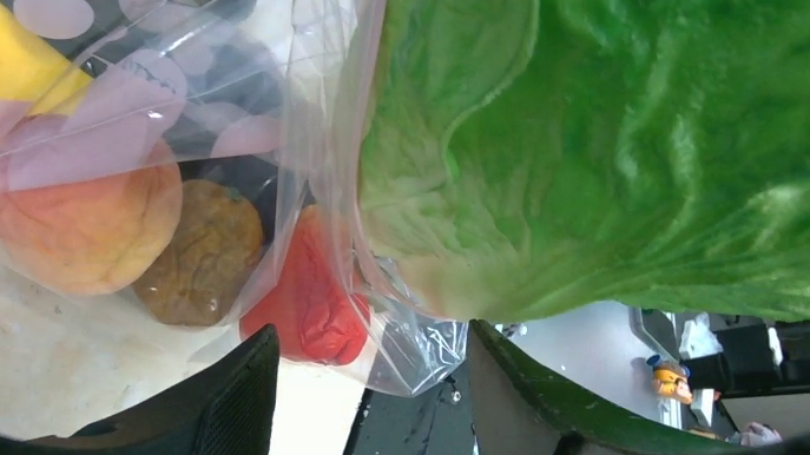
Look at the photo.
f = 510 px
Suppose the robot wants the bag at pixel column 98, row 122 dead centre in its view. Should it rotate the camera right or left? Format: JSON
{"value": "left"}

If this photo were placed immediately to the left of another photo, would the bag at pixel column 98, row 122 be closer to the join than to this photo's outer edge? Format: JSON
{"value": "no"}

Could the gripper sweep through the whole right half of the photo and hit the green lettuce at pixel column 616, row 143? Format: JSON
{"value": "yes"}

